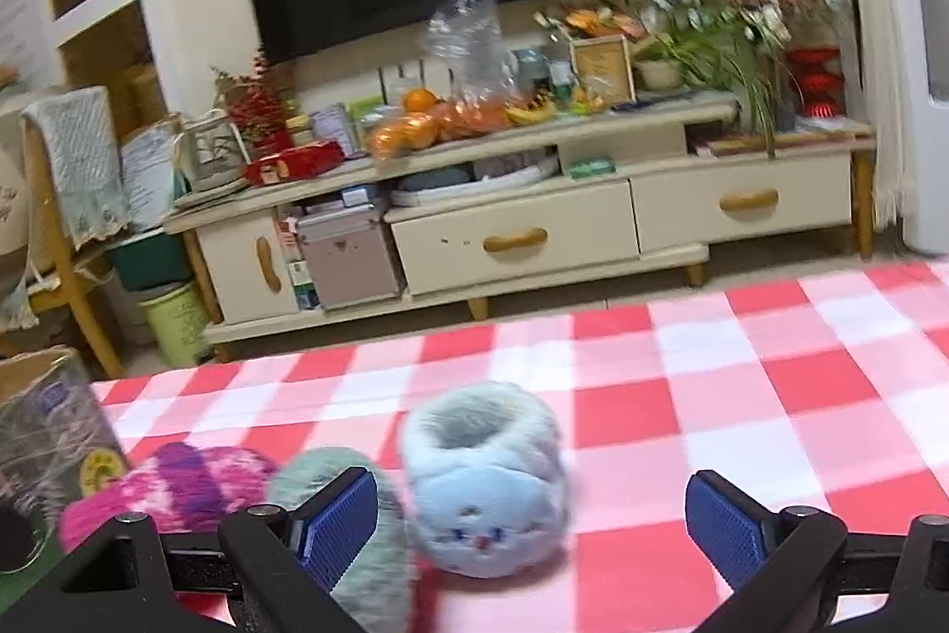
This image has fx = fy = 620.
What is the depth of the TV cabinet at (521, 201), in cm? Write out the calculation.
Physical span ≈ 34.8 cm
Edge pixels: (509, 130), (537, 288)
Span in pixels = √((537 − 509)² + (288 − 130)²) = 160 px
Depth = focal length × physical span ÷ span in pixels = 620 × 34.8 ÷ 160 = 134.8 cm
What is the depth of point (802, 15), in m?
1.228
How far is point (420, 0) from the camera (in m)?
1.300
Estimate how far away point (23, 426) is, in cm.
20.6
